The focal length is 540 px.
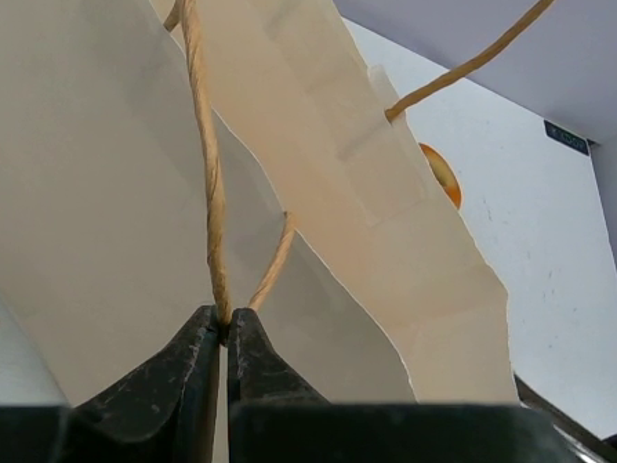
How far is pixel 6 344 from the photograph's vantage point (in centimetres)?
38.5

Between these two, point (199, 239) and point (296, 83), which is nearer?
point (199, 239)

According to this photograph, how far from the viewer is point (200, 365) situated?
0.099 metres

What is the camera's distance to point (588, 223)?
903 mm

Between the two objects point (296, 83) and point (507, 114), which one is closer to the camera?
point (296, 83)

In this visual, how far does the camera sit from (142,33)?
0.176 m

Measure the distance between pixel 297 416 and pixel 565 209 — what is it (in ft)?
3.073

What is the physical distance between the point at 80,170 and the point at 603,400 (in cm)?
76.6

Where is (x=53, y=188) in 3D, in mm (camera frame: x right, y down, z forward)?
(-128, -22, 260)

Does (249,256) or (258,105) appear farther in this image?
(258,105)

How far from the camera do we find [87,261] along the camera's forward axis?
0.903ft

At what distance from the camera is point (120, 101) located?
0.198 m

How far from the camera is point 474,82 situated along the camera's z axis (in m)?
0.875

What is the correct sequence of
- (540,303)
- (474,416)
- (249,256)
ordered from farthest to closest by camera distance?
(540,303) → (249,256) → (474,416)

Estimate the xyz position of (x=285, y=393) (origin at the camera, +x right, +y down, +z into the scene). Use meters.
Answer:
(-0.004, 0.025, 0.084)

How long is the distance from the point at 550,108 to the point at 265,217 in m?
0.880

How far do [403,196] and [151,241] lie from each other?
0.118m

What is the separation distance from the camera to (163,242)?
22.5 cm

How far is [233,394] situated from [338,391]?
0.373 feet

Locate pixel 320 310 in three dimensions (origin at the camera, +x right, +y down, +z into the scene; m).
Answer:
(0.004, 0.026, 0.181)

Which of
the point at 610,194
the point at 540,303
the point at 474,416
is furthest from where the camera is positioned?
the point at 610,194

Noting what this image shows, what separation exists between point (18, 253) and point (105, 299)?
95mm

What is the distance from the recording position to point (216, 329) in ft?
0.408
